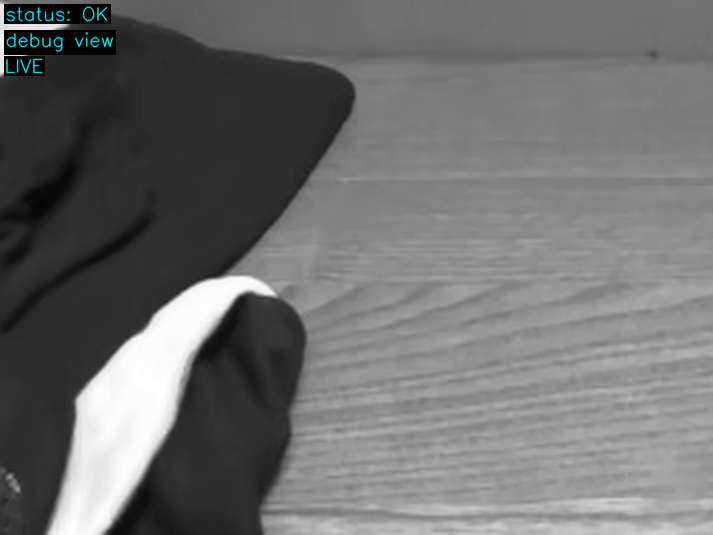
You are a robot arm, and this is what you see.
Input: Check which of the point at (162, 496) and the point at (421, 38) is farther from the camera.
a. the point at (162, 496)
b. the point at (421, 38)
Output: b.
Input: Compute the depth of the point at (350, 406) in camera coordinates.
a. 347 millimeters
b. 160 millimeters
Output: a.
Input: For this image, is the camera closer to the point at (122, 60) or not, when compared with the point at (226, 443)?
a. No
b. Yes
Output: a.
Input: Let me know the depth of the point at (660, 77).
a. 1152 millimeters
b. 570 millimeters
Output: b.
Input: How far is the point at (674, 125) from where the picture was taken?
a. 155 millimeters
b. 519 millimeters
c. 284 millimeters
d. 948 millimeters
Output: b.
